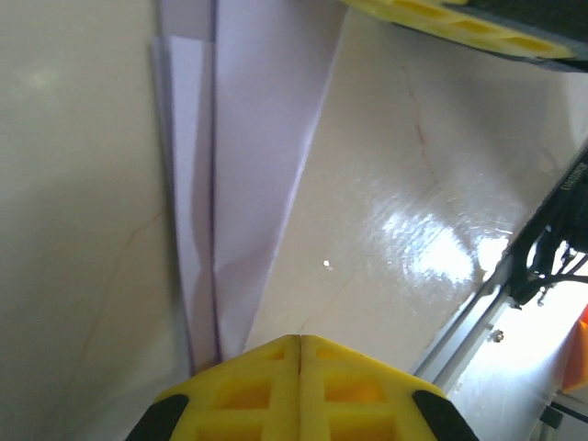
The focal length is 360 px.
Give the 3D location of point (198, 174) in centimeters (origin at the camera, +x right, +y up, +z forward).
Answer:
(-2.1, 1.0, 7.9)

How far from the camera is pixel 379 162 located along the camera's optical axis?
0.121 m

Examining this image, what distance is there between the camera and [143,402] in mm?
86

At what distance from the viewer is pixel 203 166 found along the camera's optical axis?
8.0 centimetres

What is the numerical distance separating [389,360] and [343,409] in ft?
0.400

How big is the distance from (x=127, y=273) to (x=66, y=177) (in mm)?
23

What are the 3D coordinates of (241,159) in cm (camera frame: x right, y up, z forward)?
(-1.3, 1.4, 8.5)

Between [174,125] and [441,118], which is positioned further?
[441,118]

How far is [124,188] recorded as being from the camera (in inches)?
2.76

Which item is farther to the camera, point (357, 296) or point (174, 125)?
point (357, 296)

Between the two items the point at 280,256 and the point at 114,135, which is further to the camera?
the point at 280,256

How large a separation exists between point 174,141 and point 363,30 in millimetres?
62

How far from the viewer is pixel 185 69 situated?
2.80 inches

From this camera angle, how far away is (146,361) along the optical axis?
3.30 inches

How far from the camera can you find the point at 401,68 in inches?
4.52

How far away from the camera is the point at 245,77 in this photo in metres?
0.080

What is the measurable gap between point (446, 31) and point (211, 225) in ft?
0.230
